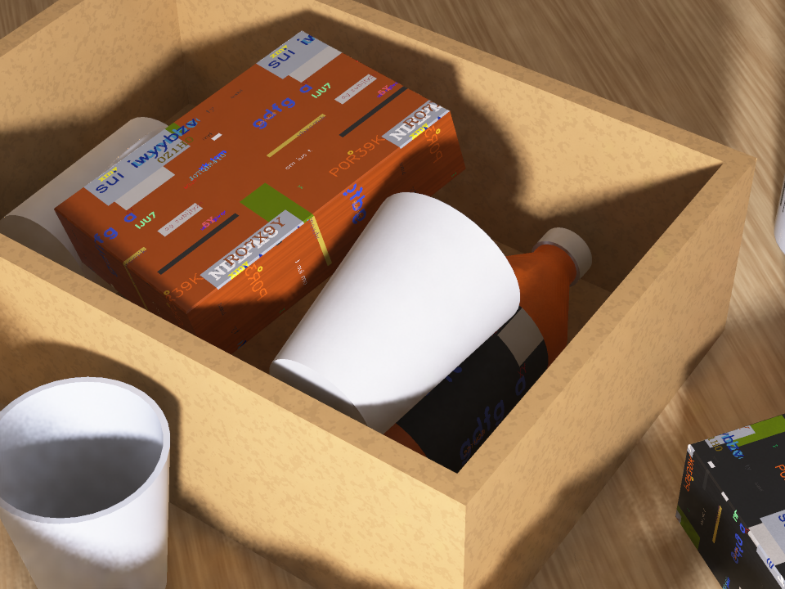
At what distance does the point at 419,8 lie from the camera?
1.086m

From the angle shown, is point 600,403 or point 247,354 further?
point 247,354

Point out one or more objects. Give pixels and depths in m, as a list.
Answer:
- box (259,191): 0.769 m

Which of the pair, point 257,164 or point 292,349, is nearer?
point 292,349

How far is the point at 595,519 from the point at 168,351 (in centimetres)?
22.7

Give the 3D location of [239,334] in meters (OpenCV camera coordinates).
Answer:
(-0.072, 0.019, 0.751)

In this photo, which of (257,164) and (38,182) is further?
(38,182)

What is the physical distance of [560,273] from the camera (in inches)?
32.38

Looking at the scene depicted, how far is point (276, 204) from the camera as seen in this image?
75.8 cm

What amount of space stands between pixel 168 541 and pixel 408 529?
0.506ft

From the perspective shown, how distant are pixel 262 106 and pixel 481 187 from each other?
0.475ft

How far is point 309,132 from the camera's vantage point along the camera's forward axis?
790 millimetres

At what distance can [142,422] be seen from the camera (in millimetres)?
710

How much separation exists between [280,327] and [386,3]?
0.318 meters

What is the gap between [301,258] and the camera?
755 mm

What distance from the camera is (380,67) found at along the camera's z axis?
0.883 meters

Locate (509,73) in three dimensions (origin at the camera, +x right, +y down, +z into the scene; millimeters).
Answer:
(61, -115, 831)

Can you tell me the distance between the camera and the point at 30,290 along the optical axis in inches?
29.03
